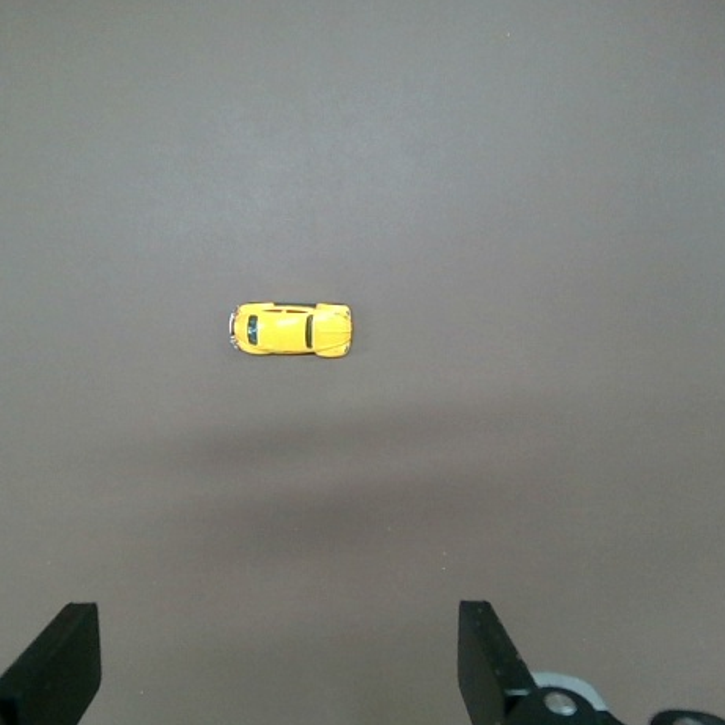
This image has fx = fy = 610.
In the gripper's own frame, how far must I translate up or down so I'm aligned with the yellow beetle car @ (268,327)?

Up by 7.6 centimeters

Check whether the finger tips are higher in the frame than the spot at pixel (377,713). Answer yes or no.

Yes

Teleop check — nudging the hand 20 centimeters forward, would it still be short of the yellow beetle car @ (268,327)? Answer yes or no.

Yes

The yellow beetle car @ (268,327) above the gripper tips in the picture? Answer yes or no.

Yes

